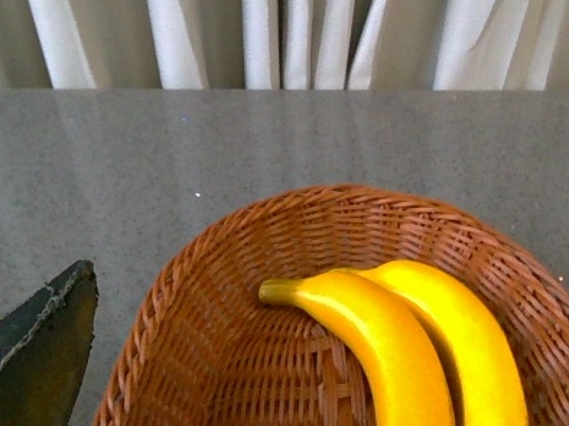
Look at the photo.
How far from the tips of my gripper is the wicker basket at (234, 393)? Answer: 25.5 centimeters
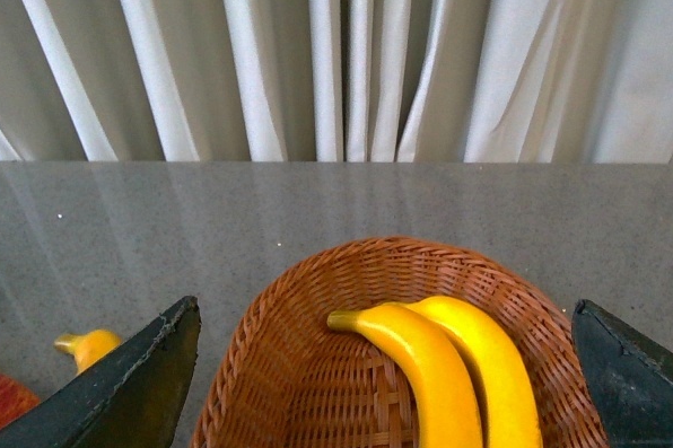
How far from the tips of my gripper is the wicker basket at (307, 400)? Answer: 25.5 centimeters
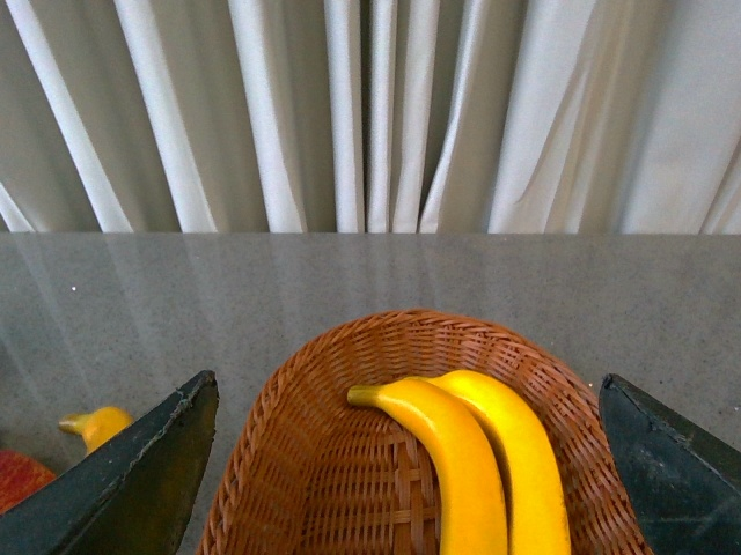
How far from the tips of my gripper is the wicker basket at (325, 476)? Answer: 25.6 centimeters
